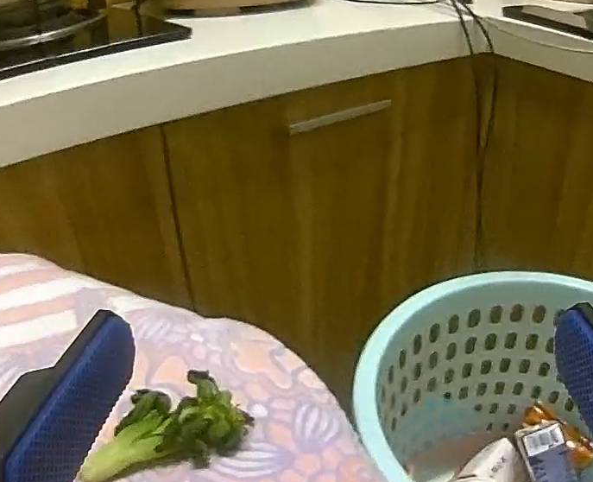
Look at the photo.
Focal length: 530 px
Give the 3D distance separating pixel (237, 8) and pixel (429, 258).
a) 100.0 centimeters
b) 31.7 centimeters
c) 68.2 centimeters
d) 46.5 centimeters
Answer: d
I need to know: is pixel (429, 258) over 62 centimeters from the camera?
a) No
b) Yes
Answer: b
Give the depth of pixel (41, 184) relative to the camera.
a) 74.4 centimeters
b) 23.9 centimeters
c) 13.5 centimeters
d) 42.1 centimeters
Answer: d
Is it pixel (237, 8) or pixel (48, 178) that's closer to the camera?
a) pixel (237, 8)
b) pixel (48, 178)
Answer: b
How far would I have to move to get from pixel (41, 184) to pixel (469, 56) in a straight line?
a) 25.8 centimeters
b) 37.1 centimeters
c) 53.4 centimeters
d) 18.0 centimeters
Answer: c
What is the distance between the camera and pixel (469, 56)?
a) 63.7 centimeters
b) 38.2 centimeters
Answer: a
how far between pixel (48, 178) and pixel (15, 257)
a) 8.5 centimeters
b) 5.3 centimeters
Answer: a
